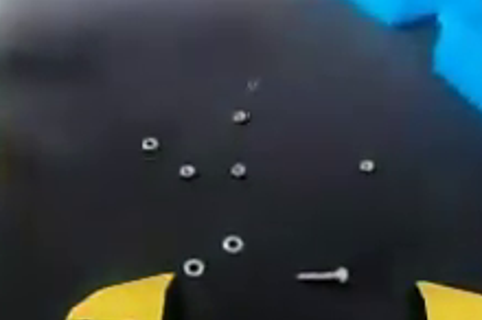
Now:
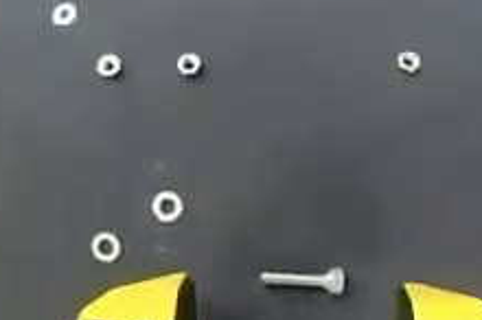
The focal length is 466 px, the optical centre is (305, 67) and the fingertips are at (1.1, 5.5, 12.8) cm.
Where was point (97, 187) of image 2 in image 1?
[182, 237]
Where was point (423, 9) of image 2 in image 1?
[374, 139]
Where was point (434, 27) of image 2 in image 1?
[384, 147]
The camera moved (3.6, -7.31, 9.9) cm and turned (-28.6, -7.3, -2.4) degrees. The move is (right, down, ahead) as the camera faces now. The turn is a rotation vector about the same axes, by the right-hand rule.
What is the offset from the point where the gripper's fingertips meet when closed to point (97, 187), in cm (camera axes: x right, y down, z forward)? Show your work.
Match in image 1: (182, 237)
Lens distortion: significant, but it mostly cancels in the depth
Corrected for the turn = (182, 237) rotated by (28.6, 7.3, 2.4) degrees = (247, -8)
Shift in y = -8 - 187 = -195 px
Pixels from centre = -8 - 67 = -75 px
Depth = (focal length * move down - pixels from centre * move ahead) / shift = (466 * (-7.31) - (-75) * 9.9) / (-195) = (-3406.46 - (-742.5)) / (-195) = -2663.96 / (-195) = 13.7 cm
Right of the camera ≈ -6.8 cm
Down from the camera ≈ 3.9 cm
Offset = (right, down, depth) - fingertips = (-6.8, 3.9, 13.7) - (1.1, 5.5, 12.8) = (-7.9, -1.6, 0.9) cm
Between the fingers? no
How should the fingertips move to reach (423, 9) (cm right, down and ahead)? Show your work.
Match in image 1: (374, 139)
Lens distortion: small
Corrected for the turn = (374, 139) rotated by (28.6, 7.3, 2.4) degrees = (444, -98)
Shift in y = -98 - 9 = -107 px
Pixels from centre = -98 - 67 = -165 px
Depth = (focal length * move down - pixels from centre * move ahead) / shift = (466 * (-7.31) - (-165) * 9.9) / (-107) = (-3406.46 - (-1633.5)) / (-107) = -1772.96 / (-107) = 16.6 cm
Right of the camera = (x - centre x) * depth / focal length = (423 - 305) * 16.6 / 466 = 4.2 cm
Down from the camera = (y - centre y) * depth / focal length = (9 - 67) * 16.6 / 466 = -2.1 cm
Offset = (right, down, depth) - fingertips = (4.2, -2.1, 16.6) - (1.1, 5.5, 12.8) = (3.1, -7.6, 3.8) cm
Between the fingers? no
